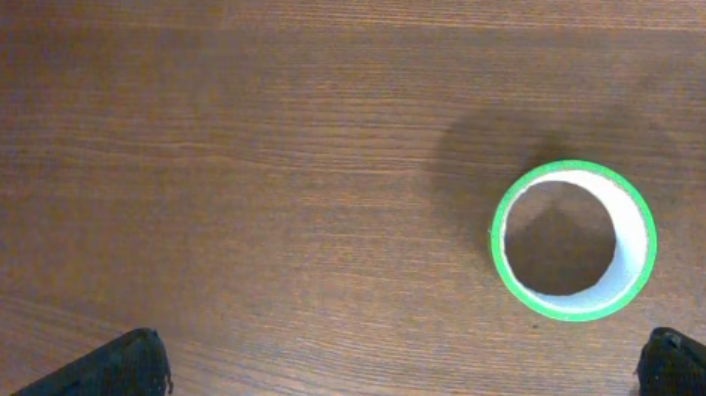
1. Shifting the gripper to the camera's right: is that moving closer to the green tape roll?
yes
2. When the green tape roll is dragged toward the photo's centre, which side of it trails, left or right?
right
